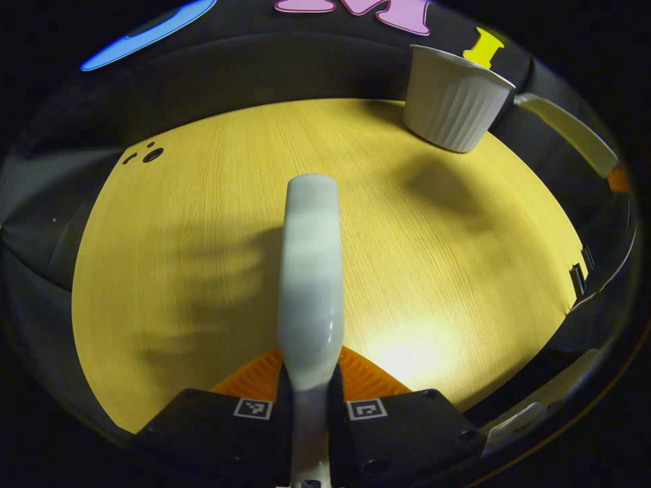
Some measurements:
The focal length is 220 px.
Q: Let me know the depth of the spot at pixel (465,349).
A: Approximately 18.3 centimeters.
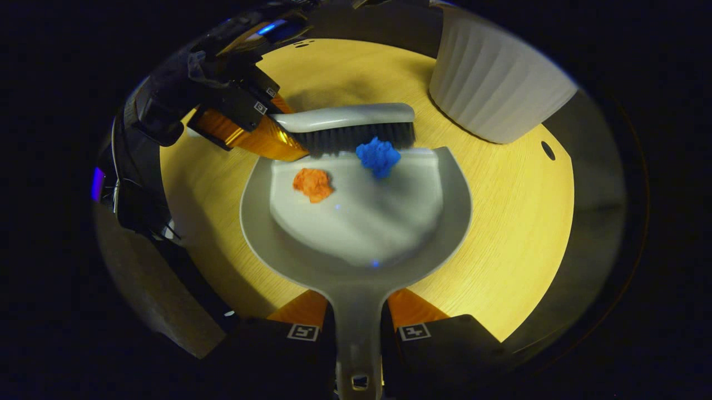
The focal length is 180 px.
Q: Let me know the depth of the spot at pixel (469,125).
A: Approximately 19.9 centimeters.
